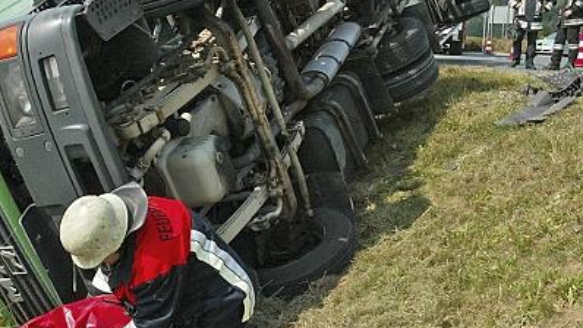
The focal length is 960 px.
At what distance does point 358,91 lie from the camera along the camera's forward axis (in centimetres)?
647

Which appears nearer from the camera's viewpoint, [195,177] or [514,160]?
[195,177]

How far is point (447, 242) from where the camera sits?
4864 mm

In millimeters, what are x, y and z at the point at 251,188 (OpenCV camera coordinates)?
(-204, 121, 4896)

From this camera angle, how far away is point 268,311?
4715 millimetres

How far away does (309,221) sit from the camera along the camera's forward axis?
5218 mm

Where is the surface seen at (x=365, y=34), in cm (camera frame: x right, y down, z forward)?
(55, -96, 708)

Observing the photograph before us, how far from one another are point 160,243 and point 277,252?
80.1 inches

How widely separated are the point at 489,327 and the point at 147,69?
2008 mm

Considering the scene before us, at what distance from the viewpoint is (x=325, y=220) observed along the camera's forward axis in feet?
17.1

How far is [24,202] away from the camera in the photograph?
400 centimetres

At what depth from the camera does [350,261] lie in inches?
198

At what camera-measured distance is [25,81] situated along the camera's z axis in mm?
3735

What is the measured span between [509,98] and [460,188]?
6.43 ft

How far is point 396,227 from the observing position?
534 cm

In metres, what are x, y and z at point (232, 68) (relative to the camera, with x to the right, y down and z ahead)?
(-0.29, -0.47, 4.72)

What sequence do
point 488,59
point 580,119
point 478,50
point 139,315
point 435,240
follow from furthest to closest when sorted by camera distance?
1. point 478,50
2. point 488,59
3. point 580,119
4. point 435,240
5. point 139,315

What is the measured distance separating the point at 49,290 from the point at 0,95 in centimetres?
84

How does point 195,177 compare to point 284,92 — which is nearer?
point 195,177

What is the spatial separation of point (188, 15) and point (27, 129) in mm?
1290

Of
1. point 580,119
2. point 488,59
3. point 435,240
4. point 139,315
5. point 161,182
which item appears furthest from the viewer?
point 488,59

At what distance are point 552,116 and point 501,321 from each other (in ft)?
9.45

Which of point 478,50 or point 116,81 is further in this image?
point 478,50
